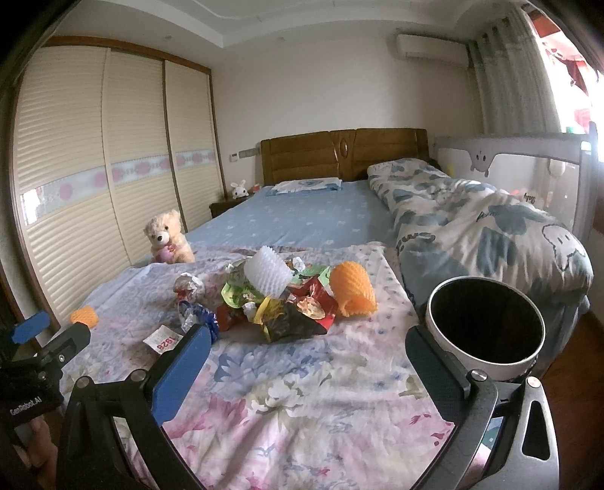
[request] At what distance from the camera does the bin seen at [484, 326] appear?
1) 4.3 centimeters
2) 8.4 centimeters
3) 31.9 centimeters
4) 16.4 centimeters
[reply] 3
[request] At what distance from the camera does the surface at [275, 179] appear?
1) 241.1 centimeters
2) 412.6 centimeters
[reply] 1
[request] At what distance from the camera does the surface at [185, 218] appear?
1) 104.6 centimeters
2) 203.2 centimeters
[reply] 2
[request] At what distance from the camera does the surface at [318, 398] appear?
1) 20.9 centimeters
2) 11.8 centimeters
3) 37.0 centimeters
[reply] 1
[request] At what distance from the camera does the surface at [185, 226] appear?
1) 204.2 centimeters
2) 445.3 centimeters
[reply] 1
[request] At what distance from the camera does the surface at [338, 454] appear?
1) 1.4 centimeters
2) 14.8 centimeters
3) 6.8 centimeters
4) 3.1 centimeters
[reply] 2
